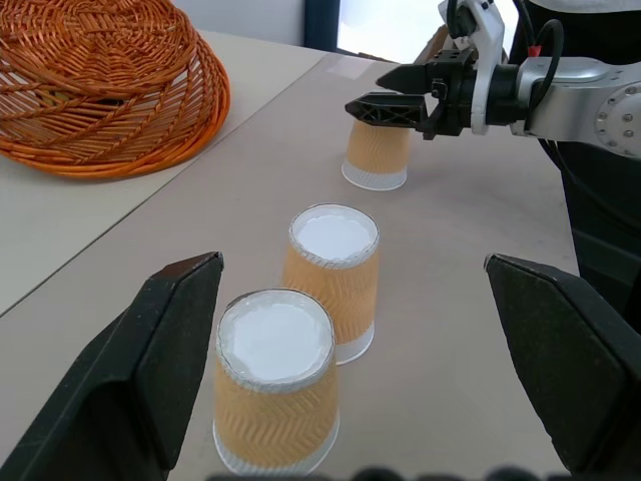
which of the point at (531,218) and the point at (288,439) does the camera see from farther away -> point at (531,218)
Range to the point at (97,139)? Give it in meters. Digits only. -> 0.354
I'm wondering how far the point at (326,135) is from the point at (97,139). Give it in meters. Digits only. -> 0.245
Can you tell me which is farther away, the point at (246,382) or the point at (515,351)? -> point at (246,382)
Please tell me the depth of the point at (84,155) as seen from the camera. Give it in meters. Digits only. -> 0.353
For the log: distance between the point at (515,351) and the point at (531,218)? Give it in meters. Digits only. -> 0.333
